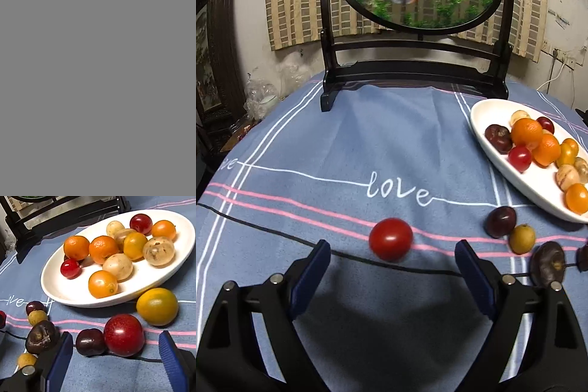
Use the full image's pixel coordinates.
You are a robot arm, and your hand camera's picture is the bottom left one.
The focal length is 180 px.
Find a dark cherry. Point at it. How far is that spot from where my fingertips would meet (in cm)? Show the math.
Where the fingertips would meet: pixel (118, 339), depth ~ 12.9 cm
Dark cherry: pixel (90, 342), depth ~ 17.1 cm
Ahead = object depth - fingertip depth = 17.1 - 12.9 = 4.2 cm
Right of the fingertips ~ -2.7 cm
Down from the fingertips ~ 1.6 cm
Distance = sqrt(ahead**2 + right**2 + down**2) = sqrt(4.2**2 + (-2.7)**2 + 1.6**2) = 5.2 cm
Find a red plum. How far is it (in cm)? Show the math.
Pixel: (124, 334)
Opposite edges: (120, 314), (128, 357)
Size in pixels = sqrt((128 - 120)**2 + (357 - 314)**2) = 44 px
Actual size ~ 4.0 cm
Depth = focal length * actual size / size in pixels = 180 * 4.0 / 44 = 16.4 cm
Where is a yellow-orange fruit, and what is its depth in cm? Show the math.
Pixel: (157, 306)
Opposite edges: (144, 292), (173, 320)
Size in pixels = sqrt((173 - 144)**2 + (320 - 292)**2) = 40 px
Actual size ~ 4.0 cm
Depth = focal length * actual size / size in pixels = 180 * 4.0 / 40 = 18.0 cm
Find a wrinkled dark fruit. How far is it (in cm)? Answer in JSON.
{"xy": [42, 336], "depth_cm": 20.1}
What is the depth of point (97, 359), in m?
0.177
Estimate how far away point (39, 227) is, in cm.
49.5
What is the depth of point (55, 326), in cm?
23.4
